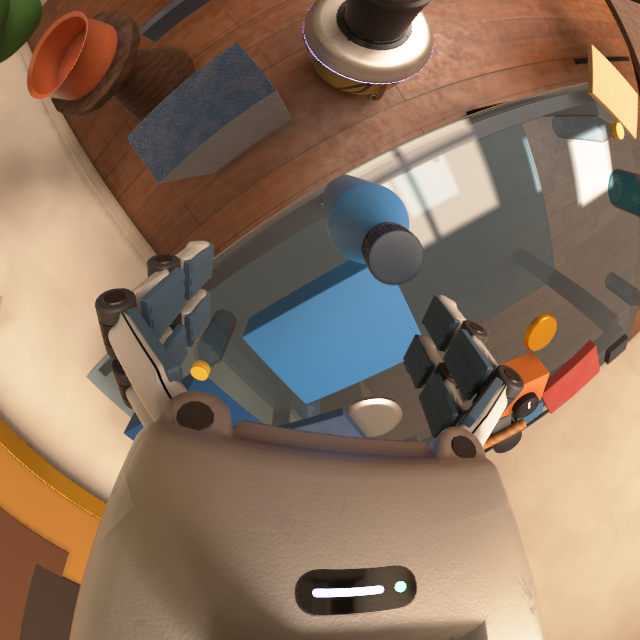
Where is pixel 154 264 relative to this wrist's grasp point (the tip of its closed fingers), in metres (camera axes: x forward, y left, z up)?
(-0.054, 0.066, 0.015)

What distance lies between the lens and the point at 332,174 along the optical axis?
97.6cm

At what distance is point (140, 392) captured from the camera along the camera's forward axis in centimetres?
5.7

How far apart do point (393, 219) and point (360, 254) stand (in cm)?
3.3

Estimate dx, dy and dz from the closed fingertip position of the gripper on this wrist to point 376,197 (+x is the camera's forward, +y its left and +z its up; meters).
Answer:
(0.029, -0.040, 0.078)

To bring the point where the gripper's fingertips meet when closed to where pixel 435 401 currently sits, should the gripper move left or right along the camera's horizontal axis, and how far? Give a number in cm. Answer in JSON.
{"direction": "right", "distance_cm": 5.7}

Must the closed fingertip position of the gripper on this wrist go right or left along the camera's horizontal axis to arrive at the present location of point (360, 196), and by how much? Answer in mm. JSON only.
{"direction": "right", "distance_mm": 29}

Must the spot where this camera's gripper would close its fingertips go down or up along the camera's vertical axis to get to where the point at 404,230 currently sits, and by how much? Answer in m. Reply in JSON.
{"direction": "up", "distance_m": 0.038}

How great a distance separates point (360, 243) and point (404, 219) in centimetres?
4.3

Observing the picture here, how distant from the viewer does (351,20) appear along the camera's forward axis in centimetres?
35.7

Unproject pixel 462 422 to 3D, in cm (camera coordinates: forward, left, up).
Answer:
(7.1, -4.3, -3.1)

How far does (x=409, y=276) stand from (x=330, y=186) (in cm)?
20.4

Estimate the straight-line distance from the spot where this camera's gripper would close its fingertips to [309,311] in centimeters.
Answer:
23.9

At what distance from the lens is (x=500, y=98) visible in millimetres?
736

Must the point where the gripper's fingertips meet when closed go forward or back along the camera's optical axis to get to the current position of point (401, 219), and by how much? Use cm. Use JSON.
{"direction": "forward", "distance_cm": 2.5}

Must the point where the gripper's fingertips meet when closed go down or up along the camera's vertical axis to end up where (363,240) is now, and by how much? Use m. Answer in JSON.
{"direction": "up", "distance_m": 0.038}

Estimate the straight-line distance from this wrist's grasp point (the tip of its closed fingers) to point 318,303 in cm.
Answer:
23.2

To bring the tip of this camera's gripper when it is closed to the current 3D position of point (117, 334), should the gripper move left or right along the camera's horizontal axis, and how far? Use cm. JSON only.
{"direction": "left", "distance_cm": 6.0}

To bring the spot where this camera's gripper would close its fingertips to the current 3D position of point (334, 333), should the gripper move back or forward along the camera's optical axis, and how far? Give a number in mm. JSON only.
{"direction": "forward", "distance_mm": 259}

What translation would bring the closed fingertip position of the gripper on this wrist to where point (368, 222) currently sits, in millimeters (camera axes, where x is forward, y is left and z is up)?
(15, -31, 54)
